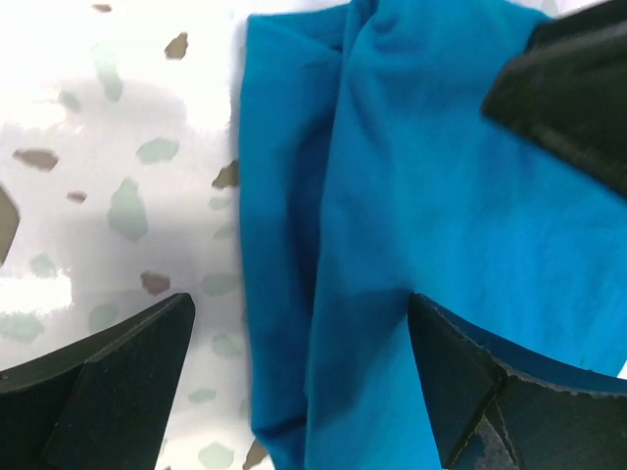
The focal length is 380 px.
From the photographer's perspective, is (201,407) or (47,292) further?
(201,407)

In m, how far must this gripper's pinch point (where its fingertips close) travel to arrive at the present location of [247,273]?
0.02

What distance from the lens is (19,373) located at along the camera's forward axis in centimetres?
7.5

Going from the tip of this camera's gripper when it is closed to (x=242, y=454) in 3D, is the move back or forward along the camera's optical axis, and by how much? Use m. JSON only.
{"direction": "forward", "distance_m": 0.033}

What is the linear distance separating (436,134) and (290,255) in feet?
0.25

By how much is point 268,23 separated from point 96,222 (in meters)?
0.09

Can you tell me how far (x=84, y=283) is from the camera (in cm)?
13.5

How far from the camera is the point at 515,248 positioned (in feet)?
0.59

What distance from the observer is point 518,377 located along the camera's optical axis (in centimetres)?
6.9

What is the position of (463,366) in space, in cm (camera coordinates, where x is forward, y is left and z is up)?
(9.2, -3.5, -3.1)

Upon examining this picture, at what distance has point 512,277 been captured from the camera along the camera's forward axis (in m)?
0.18

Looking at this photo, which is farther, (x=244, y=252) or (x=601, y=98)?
(x=244, y=252)

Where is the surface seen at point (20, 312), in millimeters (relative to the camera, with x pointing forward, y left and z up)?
(130, 103, -26)

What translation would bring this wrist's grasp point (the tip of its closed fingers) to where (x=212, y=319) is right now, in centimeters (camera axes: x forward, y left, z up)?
(1.0, 3.6, -0.9)

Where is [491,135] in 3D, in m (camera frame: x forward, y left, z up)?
(0.160, -0.072, 0.043)

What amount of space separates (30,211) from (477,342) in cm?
14.1

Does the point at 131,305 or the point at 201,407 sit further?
the point at 201,407

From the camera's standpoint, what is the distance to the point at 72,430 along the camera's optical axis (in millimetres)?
74

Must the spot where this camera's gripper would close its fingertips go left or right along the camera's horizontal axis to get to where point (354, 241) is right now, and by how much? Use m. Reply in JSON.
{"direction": "right", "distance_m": 0.020}

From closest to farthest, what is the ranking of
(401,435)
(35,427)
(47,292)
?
(35,427)
(47,292)
(401,435)

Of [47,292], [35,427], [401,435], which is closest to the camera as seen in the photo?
[35,427]

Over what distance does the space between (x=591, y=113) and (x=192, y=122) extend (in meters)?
0.12

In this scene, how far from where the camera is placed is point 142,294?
144 mm

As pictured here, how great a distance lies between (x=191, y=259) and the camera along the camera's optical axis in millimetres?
148

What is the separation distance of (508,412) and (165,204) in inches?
4.86

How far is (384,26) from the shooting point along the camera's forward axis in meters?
0.14

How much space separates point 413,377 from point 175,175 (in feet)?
0.40
